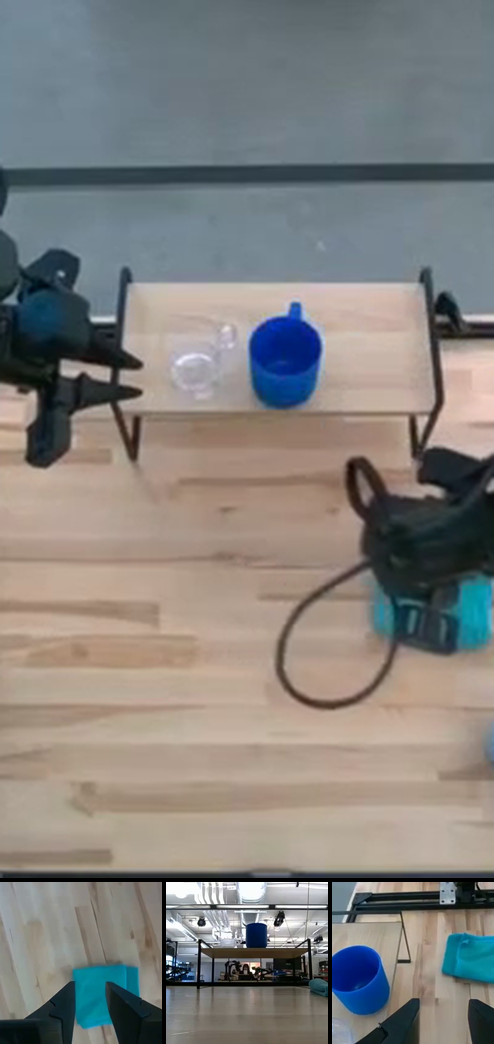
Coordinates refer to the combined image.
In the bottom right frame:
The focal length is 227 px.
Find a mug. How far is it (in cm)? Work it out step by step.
Location: (356, 978)
Edges: (340, 949), (372, 1013)
Span in pixels = sqrt((372 - 340)^2 + (1013 - 949)^2) = 72 px
Actual span: about 11.6 cm
Distance from the camera = focal length * actual span / span in pixels = 227 * 11.6 / 72 = 36.6 cm
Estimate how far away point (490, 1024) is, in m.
0.077
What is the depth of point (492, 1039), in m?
0.077
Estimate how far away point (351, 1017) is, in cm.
38.6
